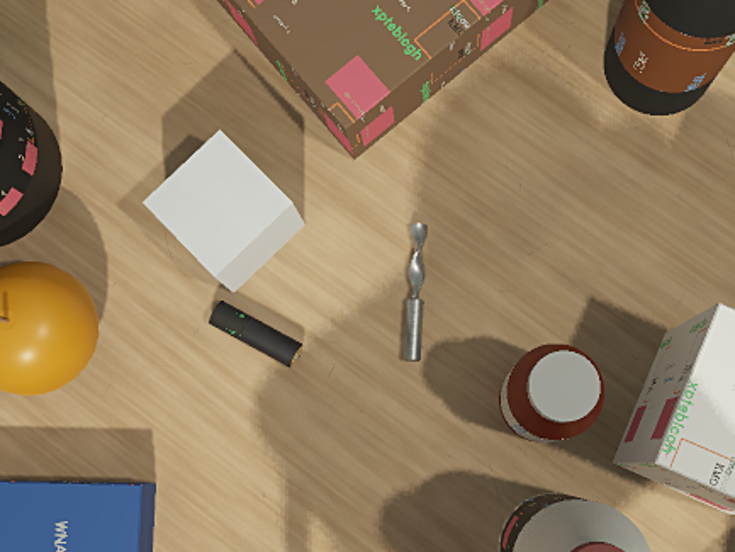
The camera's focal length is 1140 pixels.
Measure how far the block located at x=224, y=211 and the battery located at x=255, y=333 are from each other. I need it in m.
0.070 metres

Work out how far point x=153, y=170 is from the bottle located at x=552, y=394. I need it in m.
My estimate is 0.270 metres.

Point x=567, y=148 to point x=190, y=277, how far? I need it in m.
I'd say 0.217 metres.

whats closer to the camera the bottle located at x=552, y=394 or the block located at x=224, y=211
It's the bottle.

